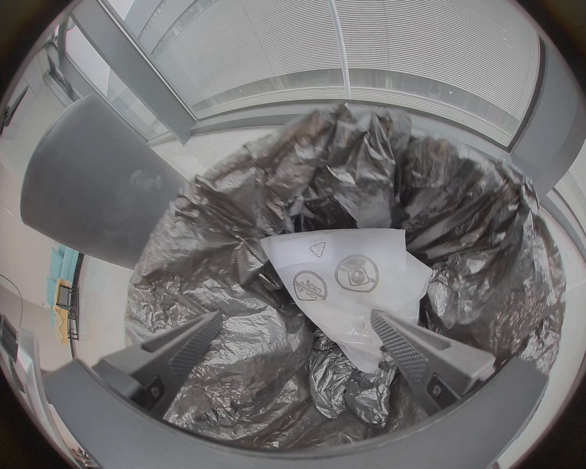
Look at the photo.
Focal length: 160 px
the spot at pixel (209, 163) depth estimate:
21.5in
